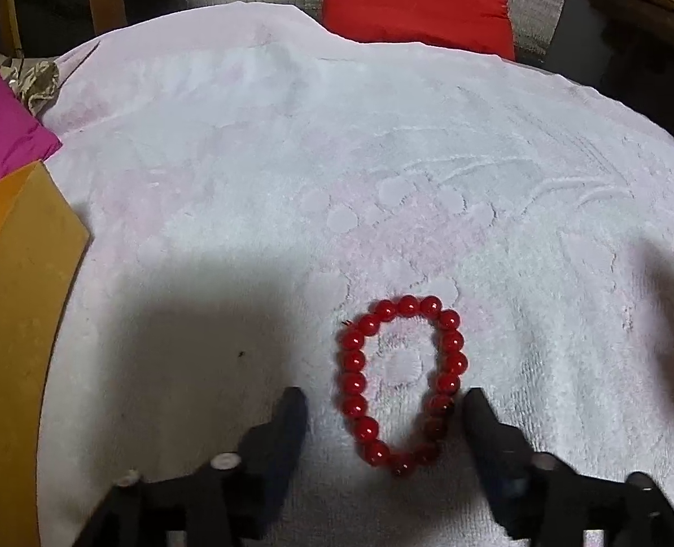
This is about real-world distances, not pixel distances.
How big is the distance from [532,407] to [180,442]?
0.454ft

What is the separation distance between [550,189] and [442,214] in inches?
3.51

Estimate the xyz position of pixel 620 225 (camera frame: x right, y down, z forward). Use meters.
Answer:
(0.190, -0.039, 0.176)

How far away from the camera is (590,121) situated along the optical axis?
11.64 inches

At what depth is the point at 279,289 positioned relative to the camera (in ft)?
0.50

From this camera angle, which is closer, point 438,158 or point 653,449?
point 653,449

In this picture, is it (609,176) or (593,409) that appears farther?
(609,176)

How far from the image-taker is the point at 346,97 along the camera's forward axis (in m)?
0.28

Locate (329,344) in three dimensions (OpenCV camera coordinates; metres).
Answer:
(-0.003, 0.028, 0.136)

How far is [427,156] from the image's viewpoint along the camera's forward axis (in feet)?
0.69

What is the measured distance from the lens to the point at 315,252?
6.47 inches

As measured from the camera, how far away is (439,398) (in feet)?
0.39

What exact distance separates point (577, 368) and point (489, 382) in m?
0.04

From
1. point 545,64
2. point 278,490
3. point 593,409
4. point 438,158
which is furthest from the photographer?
point 545,64

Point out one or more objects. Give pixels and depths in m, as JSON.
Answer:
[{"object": "round glossy red beads", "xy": [402, 386], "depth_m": 0.123}, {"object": "nubby towel", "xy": [439, 174], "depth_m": 0.199}]

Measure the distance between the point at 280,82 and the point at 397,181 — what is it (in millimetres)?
200

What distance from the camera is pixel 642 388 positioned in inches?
4.33

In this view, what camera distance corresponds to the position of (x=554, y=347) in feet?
0.42
